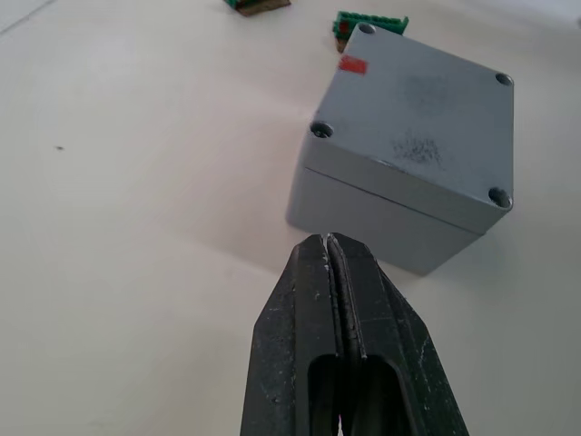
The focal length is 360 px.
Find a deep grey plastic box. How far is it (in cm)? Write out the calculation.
Location: (404, 168)
Edge pixels: (313, 119), (512, 192)
Apparent size = sqrt((512 - 313)**2 + (192 - 119)**2) = 212 px
True size ~ 6.7 cm
Distance = focal length * true size / apparent size = 360 * 6.7 / 212 = 11.4 cm
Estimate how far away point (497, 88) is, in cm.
14.2
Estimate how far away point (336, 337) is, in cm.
6.0
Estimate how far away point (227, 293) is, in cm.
13.1
